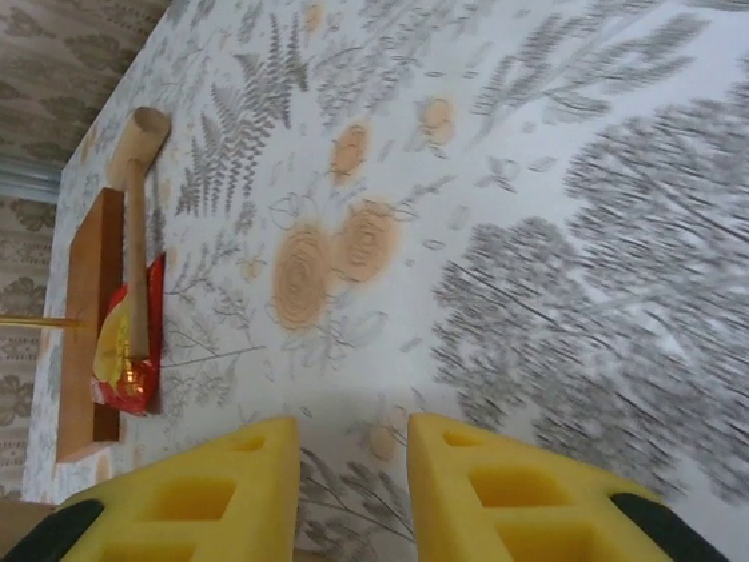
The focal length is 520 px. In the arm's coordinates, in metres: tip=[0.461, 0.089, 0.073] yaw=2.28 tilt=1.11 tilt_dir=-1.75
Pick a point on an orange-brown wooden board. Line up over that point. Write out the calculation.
Orange-brown wooden board: at (90, 425)
Going straight down, the gripper lands at: (535, 430)
Offset right in the image ≈ -0.350 m
Offset up in the image ≈ 0.002 m
Image right, in the arm's axes = (cos(yaw), sin(yaw)) = (cos(2.28), sin(2.28)) = (-0.651, 0.759)
Image up, in the arm's axes = (-sin(yaw), cos(yaw)) = (-0.759, -0.651)
Move = offset right * image right + offset up * image up = -0.350 * (-0.651, 0.759) + 0.002 * (-0.759, -0.651) = (0.226, -0.267) m
Goal = tip + move = (0.461, 0.089) + (0.226, -0.267) = (0.687, -0.178) m
Length of the move = sqrt(0.226^2 + (-0.267)^2) = 0.350 m
Lined up before moving (within 0.02 m)? 0.350 >= 0.02, so no
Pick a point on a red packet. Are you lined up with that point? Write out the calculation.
Red packet: at (124, 385)
Going straight down, the gripper lands at: (535, 430)
Offset right in the image ≈ -0.274 m
Offset up in the image ≈ 0.027 m
Image right, in the arm's axes = (cos(yaw), sin(yaw)) = (cos(2.28), sin(2.28)) = (-0.651, 0.759)
Image up, in the arm's axes = (-sin(yaw), cos(yaw)) = (-0.759, -0.651)
Move = offset right * image right + offset up * image up = -0.274 * (-0.651, 0.759) + 0.027 * (-0.759, -0.651) = (0.158, -0.226) m
Goal = tip + move = (0.461, 0.089) + (0.158, -0.226) = (0.619, -0.137) m
Length of the move = sqrt(0.158^2 + (-0.226)^2) = 0.276 m
Lined up (within 0.02 m)? 0.276 >= 0.02, so no
